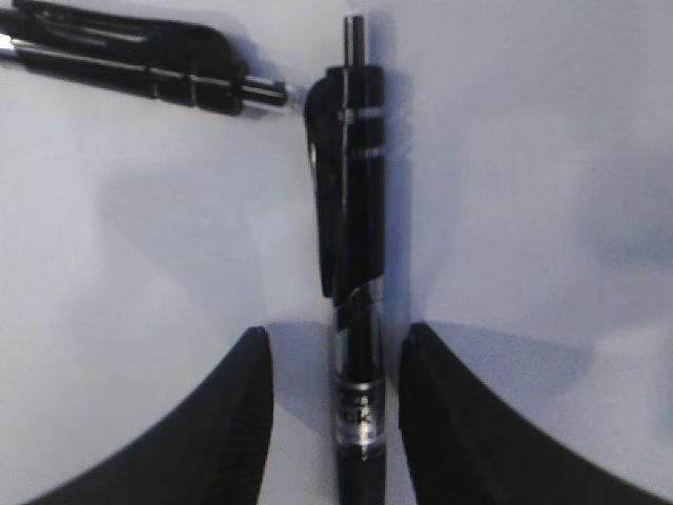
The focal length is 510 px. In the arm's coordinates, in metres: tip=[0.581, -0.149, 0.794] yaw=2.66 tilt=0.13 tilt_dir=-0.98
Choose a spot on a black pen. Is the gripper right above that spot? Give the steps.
Black pen: at (352, 317)
Spot straight below the gripper: (333, 340)
Error right in the picture ≈ 0.005 m
Error up in the picture ≈ 0.009 m
Picture right, in the arm's axes = (cos(yaw), sin(yaw)) = (cos(2.66), sin(2.66)) = (-0.886, 0.463)
Picture up, in the arm's axes = (-sin(yaw), cos(yaw)) = (-0.463, -0.886)
Move = error right * picture right + error up * picture up = 0.005 * (-0.886, 0.463) + 0.009 * (-0.463, -0.886) = (-0.009, -0.006) m
New position = tip + move = (0.581, -0.149) + (-0.009, -0.006) = (0.572, -0.155) m
Distance to move = sqrt((-0.009)^2 + (-0.006)^2) = 0.011 m
Lined up (within 0.02 m)? 0.011 < 0.02, so yes
